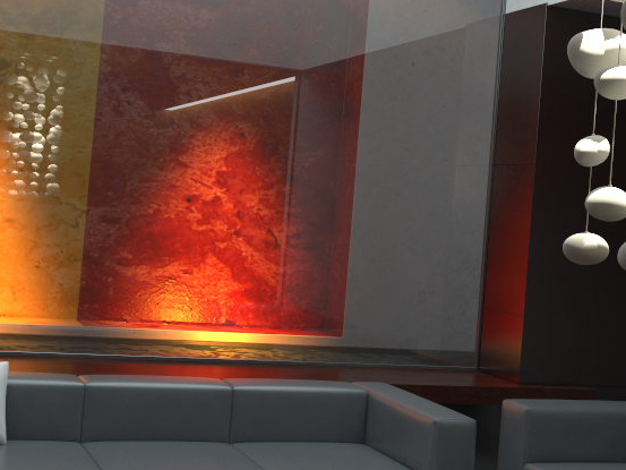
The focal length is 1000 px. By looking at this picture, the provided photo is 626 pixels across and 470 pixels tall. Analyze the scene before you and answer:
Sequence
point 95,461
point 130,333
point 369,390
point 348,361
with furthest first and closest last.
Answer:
point 348,361
point 130,333
point 369,390
point 95,461

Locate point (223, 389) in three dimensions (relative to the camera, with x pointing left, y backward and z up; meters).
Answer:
(0.45, -5.07, -0.77)

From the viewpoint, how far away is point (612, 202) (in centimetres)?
175

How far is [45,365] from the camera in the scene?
5487 millimetres

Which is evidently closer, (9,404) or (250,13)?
(9,404)

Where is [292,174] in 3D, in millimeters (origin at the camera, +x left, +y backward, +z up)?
(130, -6331, 378)

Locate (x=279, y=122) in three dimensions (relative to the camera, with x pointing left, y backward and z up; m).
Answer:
(0.21, -6.28, 0.70)

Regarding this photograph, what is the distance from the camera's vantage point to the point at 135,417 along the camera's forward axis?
4880mm

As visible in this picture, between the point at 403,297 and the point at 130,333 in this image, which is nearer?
the point at 130,333

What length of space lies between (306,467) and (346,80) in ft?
8.87

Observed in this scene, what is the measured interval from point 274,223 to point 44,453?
92.0 inches

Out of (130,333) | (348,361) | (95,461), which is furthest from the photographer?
(348,361)

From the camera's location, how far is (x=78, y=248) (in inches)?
229

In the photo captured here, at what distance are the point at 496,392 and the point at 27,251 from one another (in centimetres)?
295

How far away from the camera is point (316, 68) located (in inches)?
250

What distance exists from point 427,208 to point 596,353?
55.6 inches

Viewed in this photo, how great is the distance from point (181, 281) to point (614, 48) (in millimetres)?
4405

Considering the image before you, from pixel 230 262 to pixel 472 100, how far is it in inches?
79.1

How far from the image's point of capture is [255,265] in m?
6.26

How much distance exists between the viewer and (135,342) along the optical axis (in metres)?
5.98

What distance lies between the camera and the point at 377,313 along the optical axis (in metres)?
6.62

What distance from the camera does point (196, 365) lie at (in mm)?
6004

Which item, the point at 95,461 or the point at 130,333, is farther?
the point at 130,333
